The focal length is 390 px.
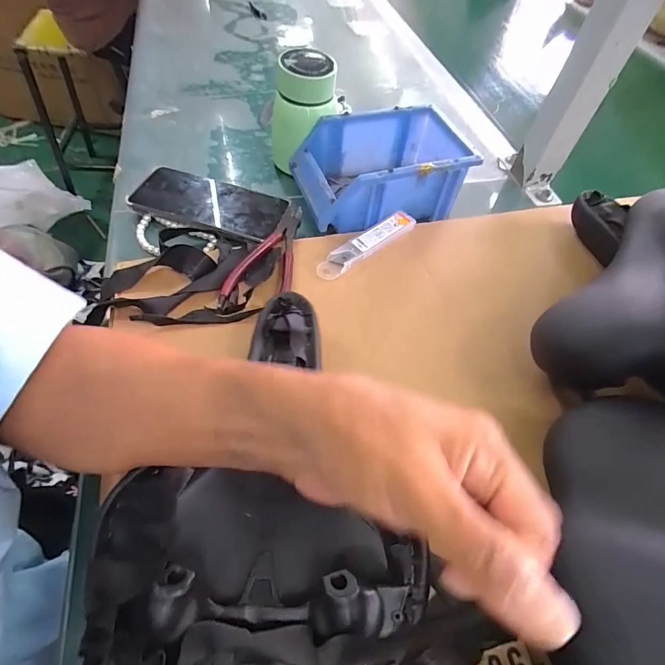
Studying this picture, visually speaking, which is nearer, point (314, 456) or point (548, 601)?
point (548, 601)

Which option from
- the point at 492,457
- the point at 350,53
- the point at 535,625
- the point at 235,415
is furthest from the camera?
the point at 350,53

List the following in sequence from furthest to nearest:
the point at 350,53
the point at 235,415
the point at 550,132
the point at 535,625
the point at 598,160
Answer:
1. the point at 598,160
2. the point at 350,53
3. the point at 550,132
4. the point at 235,415
5. the point at 535,625

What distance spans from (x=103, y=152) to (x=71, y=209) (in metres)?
0.596

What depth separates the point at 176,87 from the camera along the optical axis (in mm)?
605

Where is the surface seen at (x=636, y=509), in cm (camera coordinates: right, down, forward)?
(15.5, 9.0, 19.7)

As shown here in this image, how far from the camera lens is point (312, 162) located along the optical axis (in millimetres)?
430

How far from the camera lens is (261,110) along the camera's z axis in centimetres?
58.5

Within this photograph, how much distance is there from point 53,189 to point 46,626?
5.251ft

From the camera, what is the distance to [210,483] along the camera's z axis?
8.99 inches

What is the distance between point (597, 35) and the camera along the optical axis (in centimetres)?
38.1

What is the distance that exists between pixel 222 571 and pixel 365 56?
87.6cm

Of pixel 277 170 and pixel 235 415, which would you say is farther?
pixel 277 170

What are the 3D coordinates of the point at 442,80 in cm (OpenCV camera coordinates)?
(19.5, -44.9, 69.0)

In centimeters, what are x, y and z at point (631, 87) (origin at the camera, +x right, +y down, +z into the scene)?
(59.9, -49.1, 77.7)

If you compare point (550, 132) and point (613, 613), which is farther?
point (550, 132)

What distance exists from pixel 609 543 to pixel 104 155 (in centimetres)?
227.8

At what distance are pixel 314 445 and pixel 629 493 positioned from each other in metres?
0.177

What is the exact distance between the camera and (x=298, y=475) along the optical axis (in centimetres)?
15.9

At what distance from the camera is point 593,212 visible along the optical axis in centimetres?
41.7

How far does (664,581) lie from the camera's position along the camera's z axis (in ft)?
0.571

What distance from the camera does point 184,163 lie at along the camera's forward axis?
49.6 cm

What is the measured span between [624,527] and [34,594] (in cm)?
42.7
